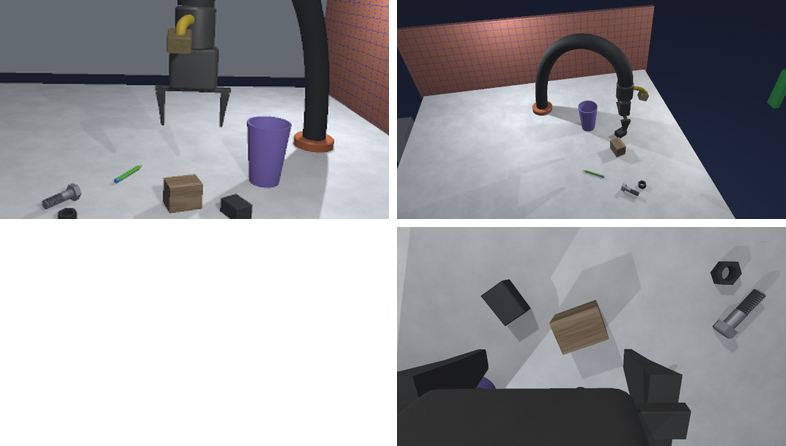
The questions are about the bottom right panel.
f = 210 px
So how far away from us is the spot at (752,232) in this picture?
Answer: 9.6in
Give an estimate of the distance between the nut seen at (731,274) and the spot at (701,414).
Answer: 8.0in
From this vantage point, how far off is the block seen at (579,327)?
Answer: 9.0in
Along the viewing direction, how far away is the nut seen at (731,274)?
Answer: 9.9in
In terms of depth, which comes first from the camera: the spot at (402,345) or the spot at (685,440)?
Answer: the spot at (402,345)
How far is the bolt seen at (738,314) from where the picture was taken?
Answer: 10.0in
